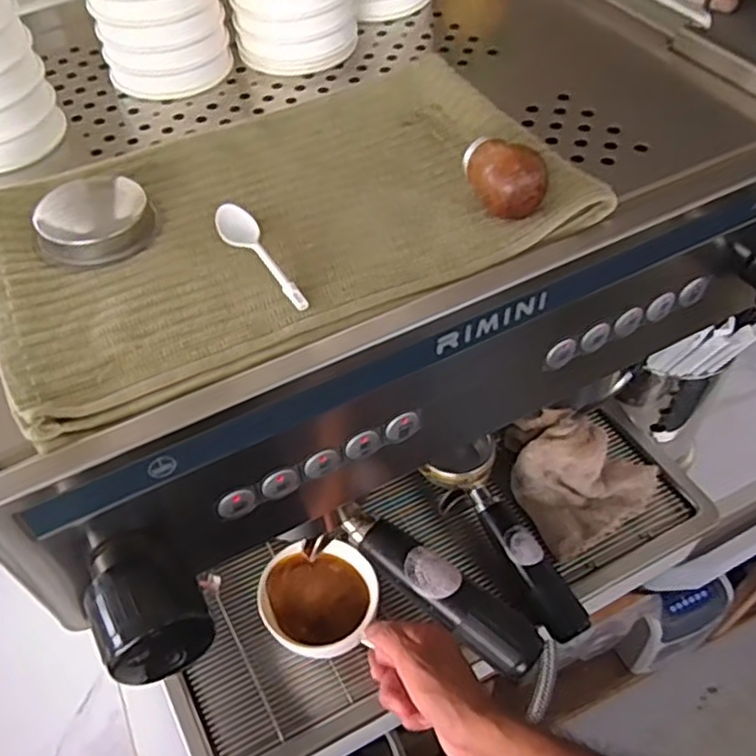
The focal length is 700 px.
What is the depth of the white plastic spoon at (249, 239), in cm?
35.0
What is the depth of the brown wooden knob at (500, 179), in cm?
35.5
